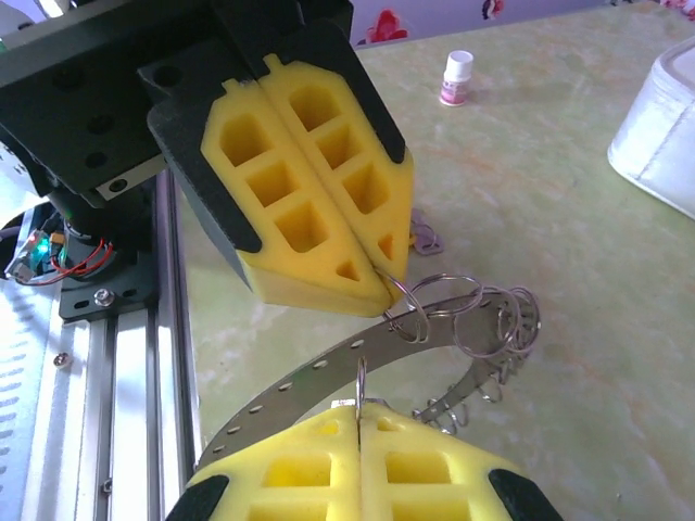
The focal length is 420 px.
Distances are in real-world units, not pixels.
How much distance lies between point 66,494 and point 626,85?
64.6 centimetres

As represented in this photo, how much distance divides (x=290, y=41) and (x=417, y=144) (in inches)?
13.69

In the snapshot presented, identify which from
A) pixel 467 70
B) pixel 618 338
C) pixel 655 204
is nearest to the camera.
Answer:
pixel 618 338

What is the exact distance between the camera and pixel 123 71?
9.7 cm

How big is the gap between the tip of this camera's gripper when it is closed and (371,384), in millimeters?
195

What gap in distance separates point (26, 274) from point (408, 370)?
12.01 inches

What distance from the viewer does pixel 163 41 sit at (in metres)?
0.10

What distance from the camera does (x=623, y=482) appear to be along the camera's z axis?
24.3 cm

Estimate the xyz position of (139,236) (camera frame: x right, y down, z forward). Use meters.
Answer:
(-0.177, -0.021, 0.354)

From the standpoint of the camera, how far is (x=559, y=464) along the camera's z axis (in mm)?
249

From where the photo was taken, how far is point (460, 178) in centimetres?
40.0

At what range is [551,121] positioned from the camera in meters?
0.45

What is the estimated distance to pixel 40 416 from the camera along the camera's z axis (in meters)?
0.27

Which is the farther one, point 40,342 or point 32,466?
point 40,342

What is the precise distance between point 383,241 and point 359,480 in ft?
0.19

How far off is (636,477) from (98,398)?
1.115ft

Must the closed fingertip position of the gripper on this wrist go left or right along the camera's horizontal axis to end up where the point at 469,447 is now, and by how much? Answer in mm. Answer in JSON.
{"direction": "right", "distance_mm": 18}

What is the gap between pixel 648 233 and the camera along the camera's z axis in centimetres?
35.4

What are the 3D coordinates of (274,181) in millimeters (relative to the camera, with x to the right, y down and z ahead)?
(-18, -19, 100)

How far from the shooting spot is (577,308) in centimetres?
31.3

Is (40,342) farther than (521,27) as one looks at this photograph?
No

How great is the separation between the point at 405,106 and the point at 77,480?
438 mm

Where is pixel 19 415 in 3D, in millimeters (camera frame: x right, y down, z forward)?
(-217, 101, 273)

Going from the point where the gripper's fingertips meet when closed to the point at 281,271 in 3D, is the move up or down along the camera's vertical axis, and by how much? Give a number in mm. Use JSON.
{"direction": "up", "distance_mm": 34}

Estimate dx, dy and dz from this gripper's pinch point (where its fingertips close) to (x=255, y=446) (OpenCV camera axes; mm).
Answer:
(-18, -4, -20)

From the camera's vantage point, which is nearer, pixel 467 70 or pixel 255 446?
pixel 255 446

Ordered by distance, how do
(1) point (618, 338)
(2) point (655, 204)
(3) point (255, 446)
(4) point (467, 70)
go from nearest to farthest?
(3) point (255, 446) < (1) point (618, 338) < (2) point (655, 204) < (4) point (467, 70)
